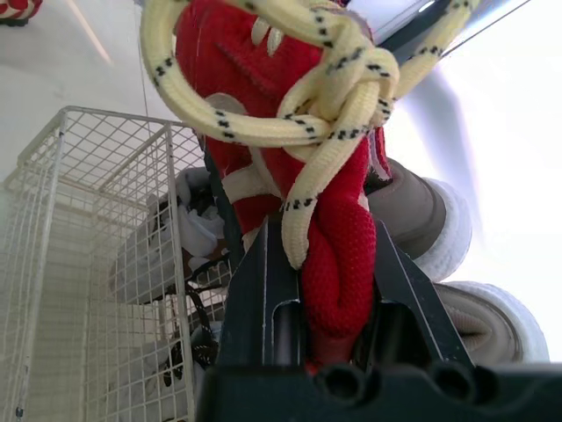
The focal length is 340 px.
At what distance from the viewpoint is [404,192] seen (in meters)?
0.200

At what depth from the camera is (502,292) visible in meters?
0.202

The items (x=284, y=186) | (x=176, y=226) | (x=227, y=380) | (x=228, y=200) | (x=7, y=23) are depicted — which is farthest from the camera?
(x=7, y=23)

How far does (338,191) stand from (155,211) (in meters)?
0.218

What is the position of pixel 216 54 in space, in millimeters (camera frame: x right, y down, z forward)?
(-17, -40, 87)

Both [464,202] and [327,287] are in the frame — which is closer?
[327,287]

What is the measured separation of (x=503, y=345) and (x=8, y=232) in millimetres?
343

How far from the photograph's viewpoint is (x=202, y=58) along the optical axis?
0.305 ft

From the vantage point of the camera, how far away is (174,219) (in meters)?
0.232

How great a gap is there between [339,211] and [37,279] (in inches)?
7.21

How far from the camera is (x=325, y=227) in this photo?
6.4 centimetres

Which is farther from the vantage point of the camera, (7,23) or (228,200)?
(7,23)

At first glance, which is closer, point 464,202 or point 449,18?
point 449,18

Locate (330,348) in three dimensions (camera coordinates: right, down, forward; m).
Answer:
(0.009, 0.025, 0.062)

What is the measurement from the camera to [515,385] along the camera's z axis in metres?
0.047

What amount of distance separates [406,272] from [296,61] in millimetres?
47

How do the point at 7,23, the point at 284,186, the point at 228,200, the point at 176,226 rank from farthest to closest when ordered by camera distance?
the point at 7,23 > the point at 176,226 > the point at 228,200 > the point at 284,186

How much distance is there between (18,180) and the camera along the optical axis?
0.289m

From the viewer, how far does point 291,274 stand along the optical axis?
2.52 inches

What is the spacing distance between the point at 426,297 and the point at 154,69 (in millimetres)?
62

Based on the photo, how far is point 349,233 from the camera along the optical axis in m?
0.062

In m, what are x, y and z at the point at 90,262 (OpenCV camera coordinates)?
(-0.177, 0.047, 0.311)

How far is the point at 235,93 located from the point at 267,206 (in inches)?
1.16
